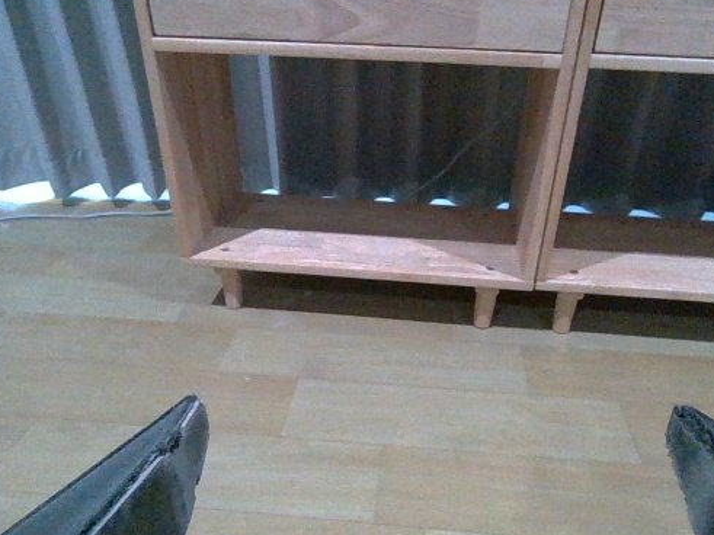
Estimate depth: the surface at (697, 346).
96.5 centimeters
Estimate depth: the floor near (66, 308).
105.7 centimeters
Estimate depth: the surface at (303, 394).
87.1 centimeters
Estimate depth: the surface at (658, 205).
116.8 centimeters
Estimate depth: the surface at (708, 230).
110.8 centimeters
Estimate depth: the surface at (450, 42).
77.8 centimeters
